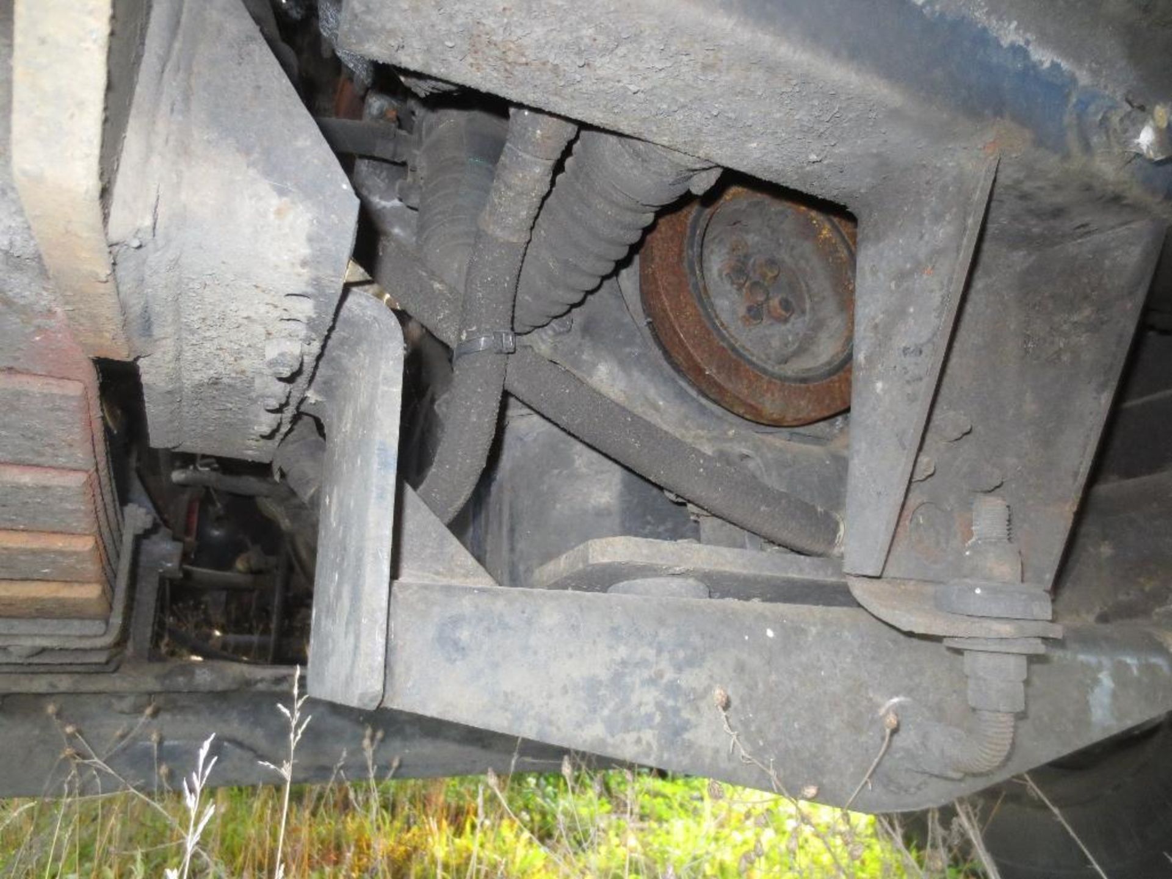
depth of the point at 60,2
Its depth is about 45.0 centimetres.
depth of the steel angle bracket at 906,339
Its depth is about 62.3 centimetres.
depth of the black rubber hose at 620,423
Its depth is about 73.5 centimetres.
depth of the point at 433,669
Its depth is about 59.9 centimetres.
